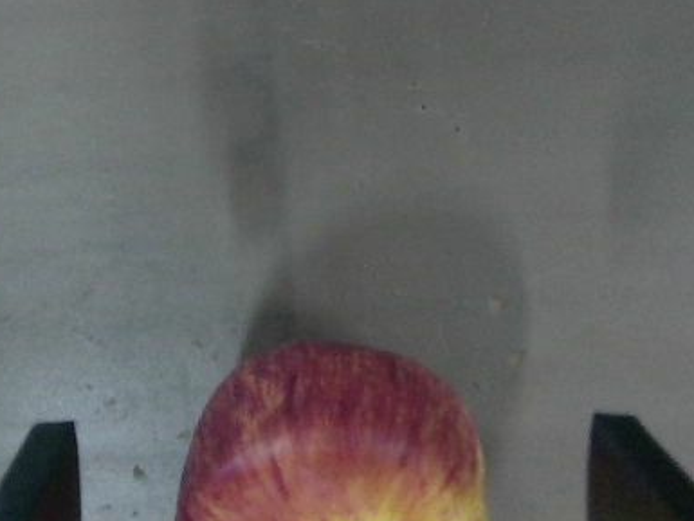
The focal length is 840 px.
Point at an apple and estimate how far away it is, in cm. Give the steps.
Position in the image: (337, 457)
Opposite edges: (188, 455), (482, 455)
Span in pixels = 482 − 188 = 294 px
Physical span ≈ 5.7 cm
Distance = focal length × physical span / span in pixels = 840 × 5.7 / 294 = 16.3 cm
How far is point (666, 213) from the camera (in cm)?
20.4
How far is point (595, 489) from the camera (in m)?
0.144
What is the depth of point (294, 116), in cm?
20.7
